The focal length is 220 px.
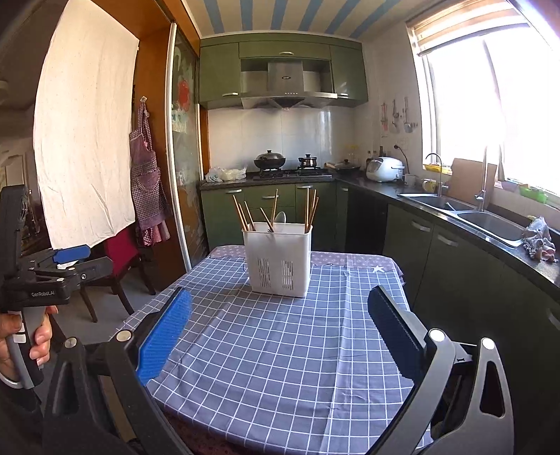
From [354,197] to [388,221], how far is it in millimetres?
502

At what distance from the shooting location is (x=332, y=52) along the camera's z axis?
169.3 cm

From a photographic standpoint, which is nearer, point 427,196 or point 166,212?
point 427,196

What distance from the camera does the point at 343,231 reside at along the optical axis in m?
1.939

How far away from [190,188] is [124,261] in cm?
79.8

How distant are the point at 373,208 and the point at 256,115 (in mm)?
1678

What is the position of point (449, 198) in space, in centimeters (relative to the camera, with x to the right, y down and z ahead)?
(107.5, -19.0, 106.5)

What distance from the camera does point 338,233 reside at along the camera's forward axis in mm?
2103

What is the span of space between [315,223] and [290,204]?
0.321 metres

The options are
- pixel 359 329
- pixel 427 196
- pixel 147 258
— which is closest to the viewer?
pixel 359 329

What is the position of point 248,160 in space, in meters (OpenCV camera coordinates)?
(-0.351, -0.757, 2.361)

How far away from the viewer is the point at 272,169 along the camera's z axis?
216.9cm

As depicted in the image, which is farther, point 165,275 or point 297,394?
point 165,275

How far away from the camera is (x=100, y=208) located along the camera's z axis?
34.31 inches

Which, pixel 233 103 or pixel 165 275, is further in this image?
pixel 233 103

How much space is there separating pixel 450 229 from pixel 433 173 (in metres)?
0.921

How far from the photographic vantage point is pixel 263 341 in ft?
1.167

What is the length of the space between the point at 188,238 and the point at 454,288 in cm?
169.0

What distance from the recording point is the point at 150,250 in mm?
1516

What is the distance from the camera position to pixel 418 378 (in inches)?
2.08

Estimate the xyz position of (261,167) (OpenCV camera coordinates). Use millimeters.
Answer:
(-179, -598, 2097)

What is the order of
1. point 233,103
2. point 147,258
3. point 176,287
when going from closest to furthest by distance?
point 176,287 < point 147,258 < point 233,103

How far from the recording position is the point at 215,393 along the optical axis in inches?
9.61
